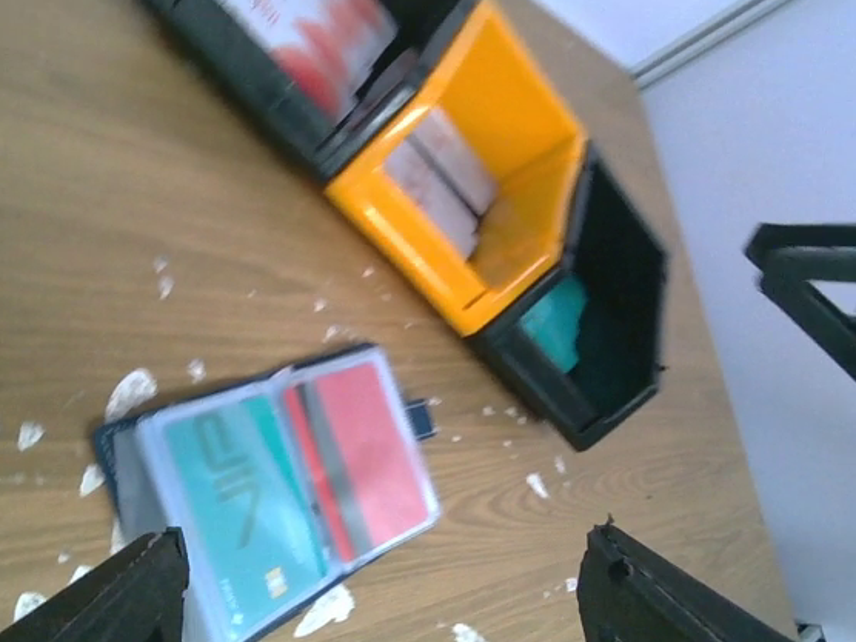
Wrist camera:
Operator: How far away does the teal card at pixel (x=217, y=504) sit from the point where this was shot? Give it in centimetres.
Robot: ~24.0 centimetres.
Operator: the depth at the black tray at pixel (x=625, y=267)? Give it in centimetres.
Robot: ~46.1 centimetres.
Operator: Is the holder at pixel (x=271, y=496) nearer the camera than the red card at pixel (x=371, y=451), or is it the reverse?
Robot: The holder.
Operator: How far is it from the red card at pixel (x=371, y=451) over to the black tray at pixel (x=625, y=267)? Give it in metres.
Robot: ~0.278 metres.
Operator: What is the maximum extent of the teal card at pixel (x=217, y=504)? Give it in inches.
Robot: ~3.5 inches.
